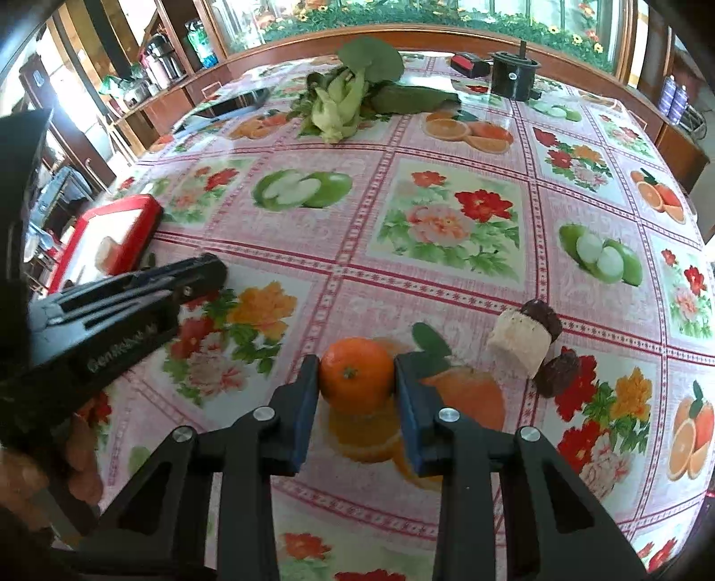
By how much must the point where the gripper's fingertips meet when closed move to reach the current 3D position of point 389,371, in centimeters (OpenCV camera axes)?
(1.3, -0.6, -2.3)

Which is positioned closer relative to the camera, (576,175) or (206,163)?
(576,175)

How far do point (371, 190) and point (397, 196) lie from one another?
0.020 meters

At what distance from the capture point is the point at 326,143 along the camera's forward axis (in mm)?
226

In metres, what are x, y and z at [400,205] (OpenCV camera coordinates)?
(0.031, -0.060, 0.177)

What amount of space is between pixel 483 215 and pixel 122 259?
0.967 feet

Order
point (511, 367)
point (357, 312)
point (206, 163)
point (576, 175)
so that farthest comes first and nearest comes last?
point (206, 163), point (576, 175), point (357, 312), point (511, 367)

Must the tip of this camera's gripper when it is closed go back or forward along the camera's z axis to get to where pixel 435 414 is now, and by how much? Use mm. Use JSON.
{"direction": "back", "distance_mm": 53}

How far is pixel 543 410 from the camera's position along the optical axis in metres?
0.108

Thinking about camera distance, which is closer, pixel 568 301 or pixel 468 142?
pixel 568 301

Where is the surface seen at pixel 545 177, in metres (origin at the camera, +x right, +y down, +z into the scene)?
(0.160, -0.098, 0.174)

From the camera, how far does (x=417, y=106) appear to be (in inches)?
9.08

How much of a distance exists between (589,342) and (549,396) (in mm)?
47

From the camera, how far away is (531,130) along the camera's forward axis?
0.207m

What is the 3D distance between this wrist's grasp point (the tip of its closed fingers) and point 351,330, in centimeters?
2.3

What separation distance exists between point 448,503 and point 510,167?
23.0cm

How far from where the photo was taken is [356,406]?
0.335 feet

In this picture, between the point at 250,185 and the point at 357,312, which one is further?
the point at 250,185

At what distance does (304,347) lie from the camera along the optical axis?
0.144m

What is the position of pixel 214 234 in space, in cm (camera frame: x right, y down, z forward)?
(-11.3, -4.8, 19.8)

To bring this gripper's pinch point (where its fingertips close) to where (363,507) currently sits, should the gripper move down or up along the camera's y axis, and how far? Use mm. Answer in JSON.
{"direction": "down", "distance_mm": 65}

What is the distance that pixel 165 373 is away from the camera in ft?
0.489

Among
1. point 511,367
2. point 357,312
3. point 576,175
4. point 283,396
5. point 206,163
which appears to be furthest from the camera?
point 206,163

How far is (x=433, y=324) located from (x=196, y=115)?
0.496 m

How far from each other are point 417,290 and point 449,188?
87mm

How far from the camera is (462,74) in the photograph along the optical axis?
0.943 feet

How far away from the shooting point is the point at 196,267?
0.445 feet
